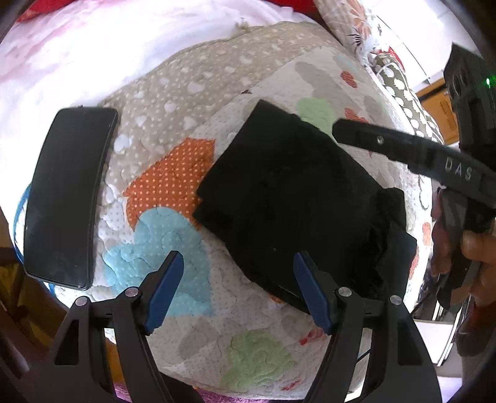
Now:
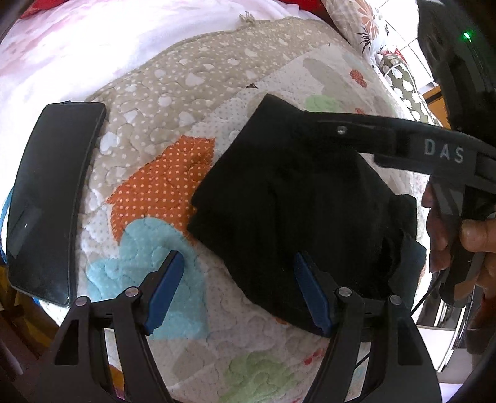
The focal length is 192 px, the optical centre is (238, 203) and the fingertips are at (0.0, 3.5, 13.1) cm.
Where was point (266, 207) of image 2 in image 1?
[259, 198]
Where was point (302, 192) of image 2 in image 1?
[291, 185]
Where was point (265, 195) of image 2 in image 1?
[259, 188]
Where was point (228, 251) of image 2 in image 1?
[228, 236]
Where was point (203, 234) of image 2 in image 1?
[207, 221]
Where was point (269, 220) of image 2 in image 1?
[263, 208]
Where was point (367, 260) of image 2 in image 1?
[355, 247]
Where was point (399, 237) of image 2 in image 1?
[386, 227]
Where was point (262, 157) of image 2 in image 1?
[256, 156]
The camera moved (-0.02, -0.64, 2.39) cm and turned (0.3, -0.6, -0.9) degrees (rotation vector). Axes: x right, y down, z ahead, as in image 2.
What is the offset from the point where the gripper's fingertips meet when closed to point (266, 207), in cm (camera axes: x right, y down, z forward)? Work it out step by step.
Same point in image 1: (259, 198)
Lens distortion: small
Without the rotation = (259, 198) rotated by (-0.3, 0.6, 0.9) degrees = (261, 199)
Disparity in y = 199 - 207 = -8 px, too small to triangulate
Depth ≈ 12.8 cm
Right of the camera = (x - centre x) * depth / focal length = (266 - 238) * 12.8 / 192 = 1.9 cm
Down from the camera = (y - centre y) * depth / focal length = (207 - 203) * 12.8 / 192 = 0.3 cm
From the fingertips = (right, down, depth) - fingertips = (1.9, 0.3, 12.8) - (0.0, 3.5, 13.1) = (1.9, -3.2, -0.3) cm
Between the fingers? no
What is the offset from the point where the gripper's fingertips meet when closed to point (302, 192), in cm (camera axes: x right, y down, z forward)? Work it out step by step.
Same point in image 1: (291, 185)
Lens distortion: small
Without the rotation = (291, 185) rotated by (-0.3, 0.6, 0.9) degrees = (293, 187)
Disparity in x = 293 - 302 = -9 px, too small to triangulate
Depth ≈ 13.9 cm
Right of the camera ≈ 4.8 cm
Down from the camera ≈ -0.8 cm
From the fingertips = (right, down, depth) - fingertips = (4.8, -0.8, 13.9) - (0.0, 3.5, 13.1) = (4.8, -4.3, 0.8) cm
Between the fingers? no
